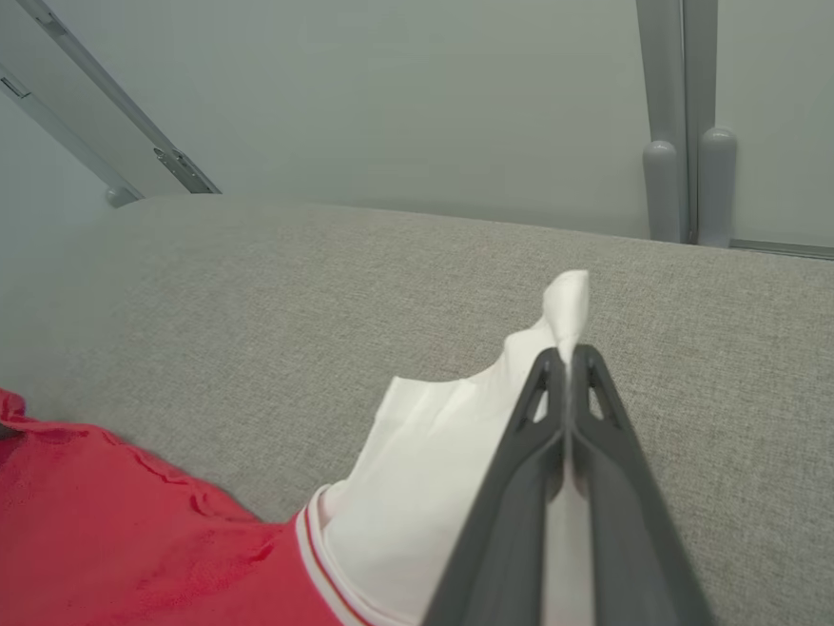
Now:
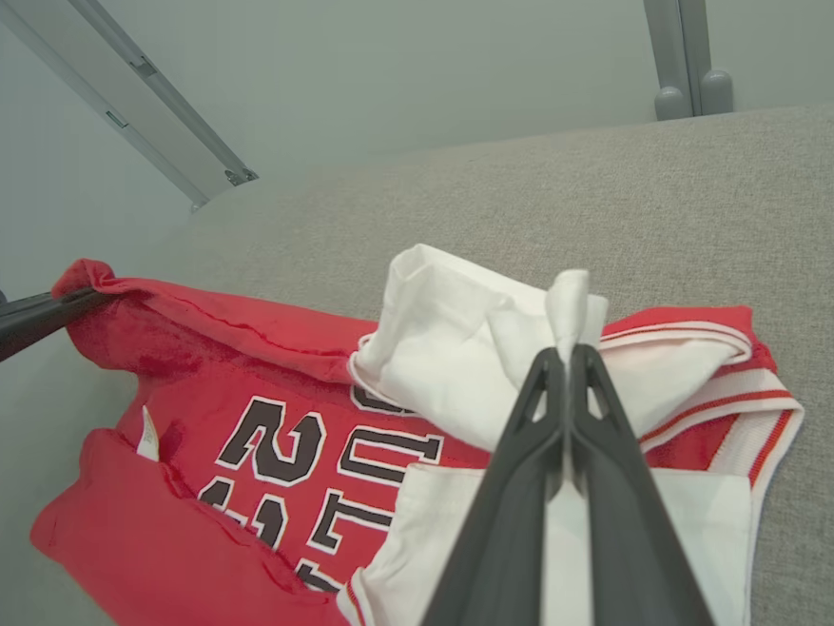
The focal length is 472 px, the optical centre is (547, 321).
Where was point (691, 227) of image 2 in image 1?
hidden
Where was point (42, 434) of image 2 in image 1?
out of view
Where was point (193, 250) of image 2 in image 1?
[47, 305]
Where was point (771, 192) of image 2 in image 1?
[781, 502]
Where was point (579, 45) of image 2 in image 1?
[558, 78]
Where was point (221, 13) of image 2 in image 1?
out of view
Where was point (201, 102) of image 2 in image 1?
[118, 72]
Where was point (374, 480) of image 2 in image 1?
out of view
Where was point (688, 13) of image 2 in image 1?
[695, 61]
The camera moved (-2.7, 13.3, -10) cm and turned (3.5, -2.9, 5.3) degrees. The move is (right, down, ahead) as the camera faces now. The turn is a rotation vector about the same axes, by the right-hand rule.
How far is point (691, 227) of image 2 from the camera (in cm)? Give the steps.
Match in image 1: hidden, so can't triangulate
Estimated depth ≈ 25.2 cm
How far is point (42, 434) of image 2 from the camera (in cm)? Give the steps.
Match in image 1: out of view, so can't triangulate
Estimated depth ≈ 40.8 cm
